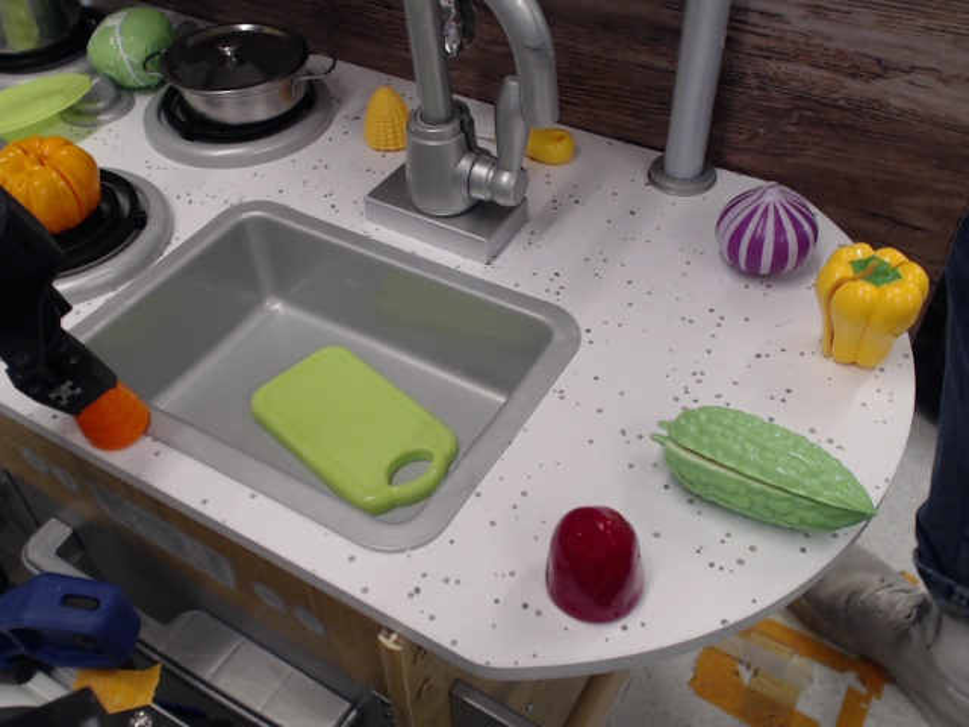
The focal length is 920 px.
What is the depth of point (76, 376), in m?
0.392
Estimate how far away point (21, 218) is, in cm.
35.5
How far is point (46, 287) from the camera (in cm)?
37.6
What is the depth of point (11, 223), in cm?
35.1
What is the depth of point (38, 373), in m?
0.361
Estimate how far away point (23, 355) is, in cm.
36.4
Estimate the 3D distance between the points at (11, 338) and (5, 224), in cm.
4.7
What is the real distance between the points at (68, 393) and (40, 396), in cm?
1.5
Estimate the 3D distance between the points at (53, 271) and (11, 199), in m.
0.033
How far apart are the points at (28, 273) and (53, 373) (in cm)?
4.2
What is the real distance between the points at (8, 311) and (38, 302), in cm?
1.3
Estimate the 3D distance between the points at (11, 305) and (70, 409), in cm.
5.6
